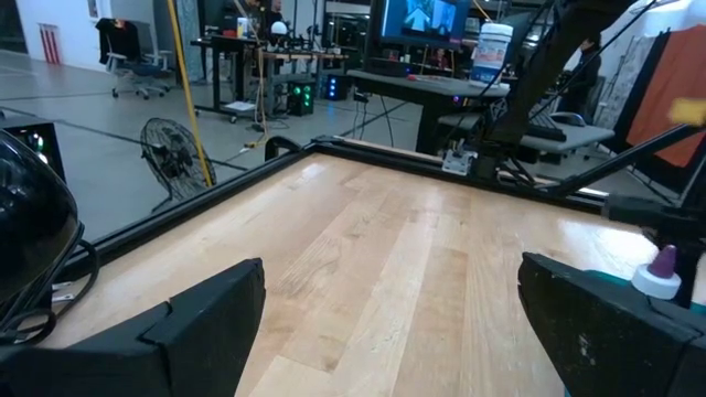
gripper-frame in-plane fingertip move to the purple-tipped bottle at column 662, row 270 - 23 centimetres right, 9 centimetres down
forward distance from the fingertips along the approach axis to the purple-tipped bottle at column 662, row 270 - 15 centimetres
